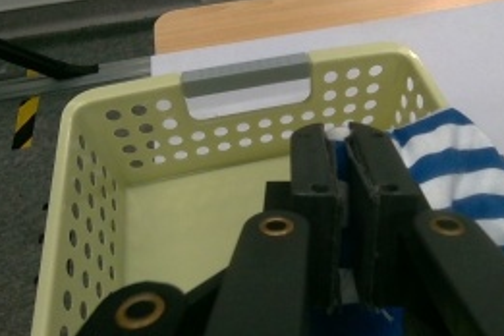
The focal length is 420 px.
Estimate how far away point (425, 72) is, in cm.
25.2
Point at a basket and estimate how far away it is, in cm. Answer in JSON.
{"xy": [165, 168], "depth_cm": 29.4}
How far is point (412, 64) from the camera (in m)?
0.258
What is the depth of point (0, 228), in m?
0.954
